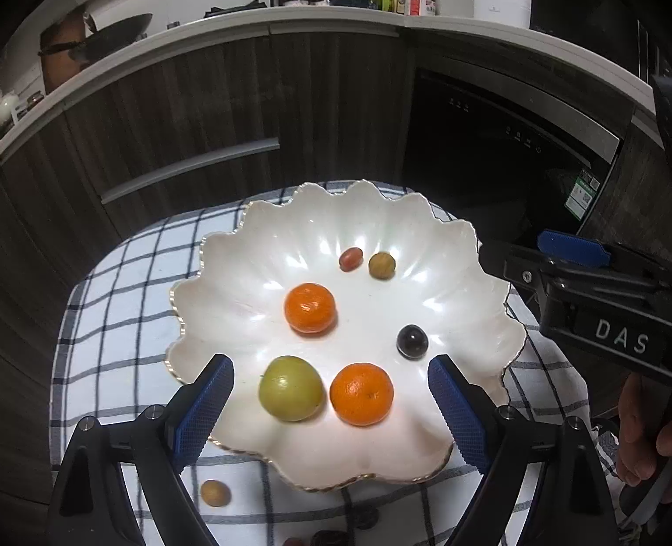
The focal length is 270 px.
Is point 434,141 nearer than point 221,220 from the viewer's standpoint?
No

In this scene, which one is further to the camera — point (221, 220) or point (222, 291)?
point (221, 220)

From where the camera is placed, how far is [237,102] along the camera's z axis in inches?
22.42

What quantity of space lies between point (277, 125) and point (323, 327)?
653 mm

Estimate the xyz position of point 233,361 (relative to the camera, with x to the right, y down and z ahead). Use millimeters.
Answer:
(-86, 74, 207)

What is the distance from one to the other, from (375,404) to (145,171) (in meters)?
0.813

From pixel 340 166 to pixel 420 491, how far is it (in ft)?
2.818

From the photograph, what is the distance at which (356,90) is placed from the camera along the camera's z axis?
0.648m

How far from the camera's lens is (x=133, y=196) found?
24.52 inches

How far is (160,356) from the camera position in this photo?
0.722ft

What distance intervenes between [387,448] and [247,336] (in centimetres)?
15.4

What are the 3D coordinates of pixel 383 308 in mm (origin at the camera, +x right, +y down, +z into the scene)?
(46, 34, 256)

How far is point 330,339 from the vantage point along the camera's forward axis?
0.772 ft

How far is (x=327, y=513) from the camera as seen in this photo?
0.141 metres

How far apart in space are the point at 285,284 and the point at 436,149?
62.8cm

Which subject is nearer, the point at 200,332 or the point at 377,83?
the point at 200,332

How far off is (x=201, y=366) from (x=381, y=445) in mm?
145

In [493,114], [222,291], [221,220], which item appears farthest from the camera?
[493,114]

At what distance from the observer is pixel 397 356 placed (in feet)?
0.731

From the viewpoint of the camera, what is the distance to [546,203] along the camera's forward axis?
385 mm

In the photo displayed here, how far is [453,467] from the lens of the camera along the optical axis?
0.159 metres

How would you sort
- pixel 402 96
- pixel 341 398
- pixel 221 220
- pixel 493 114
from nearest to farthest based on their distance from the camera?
pixel 341 398 < pixel 221 220 < pixel 493 114 < pixel 402 96

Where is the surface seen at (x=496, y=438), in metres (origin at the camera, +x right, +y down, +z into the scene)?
(0.048, 0.048, 0.058)
